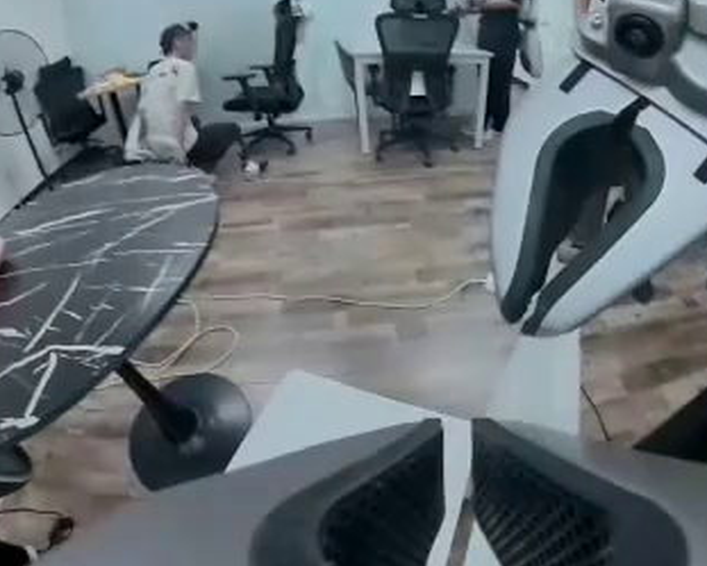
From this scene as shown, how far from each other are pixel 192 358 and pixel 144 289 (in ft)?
3.010

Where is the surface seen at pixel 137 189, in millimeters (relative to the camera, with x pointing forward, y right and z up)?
(768, -512, 204)

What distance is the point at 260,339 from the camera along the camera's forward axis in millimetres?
1351

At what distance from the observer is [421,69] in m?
1.932

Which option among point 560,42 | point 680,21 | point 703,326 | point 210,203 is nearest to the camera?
point 680,21

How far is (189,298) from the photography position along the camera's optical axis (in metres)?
1.566

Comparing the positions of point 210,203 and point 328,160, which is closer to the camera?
point 210,203

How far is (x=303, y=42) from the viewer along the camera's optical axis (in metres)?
2.720

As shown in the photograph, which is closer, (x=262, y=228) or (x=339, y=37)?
(x=262, y=228)

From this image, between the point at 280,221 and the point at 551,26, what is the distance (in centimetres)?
324.0

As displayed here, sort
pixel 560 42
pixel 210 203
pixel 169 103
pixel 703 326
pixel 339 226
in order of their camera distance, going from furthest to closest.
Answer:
pixel 560 42 > pixel 169 103 > pixel 339 226 > pixel 703 326 > pixel 210 203

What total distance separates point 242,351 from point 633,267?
1362mm

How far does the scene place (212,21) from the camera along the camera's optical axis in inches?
101.55

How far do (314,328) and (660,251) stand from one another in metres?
1.308

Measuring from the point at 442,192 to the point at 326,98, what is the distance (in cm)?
177.1

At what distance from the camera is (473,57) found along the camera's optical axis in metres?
2.016

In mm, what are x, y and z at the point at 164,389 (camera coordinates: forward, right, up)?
(1200, -678, -376)

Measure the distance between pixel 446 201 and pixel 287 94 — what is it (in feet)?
4.926

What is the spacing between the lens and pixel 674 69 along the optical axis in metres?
0.069

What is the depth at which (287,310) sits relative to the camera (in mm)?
1445

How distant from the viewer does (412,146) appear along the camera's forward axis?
8.369 feet

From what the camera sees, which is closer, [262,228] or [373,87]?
[262,228]

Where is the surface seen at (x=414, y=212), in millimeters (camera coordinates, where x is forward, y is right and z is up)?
(1869, 333, 395)
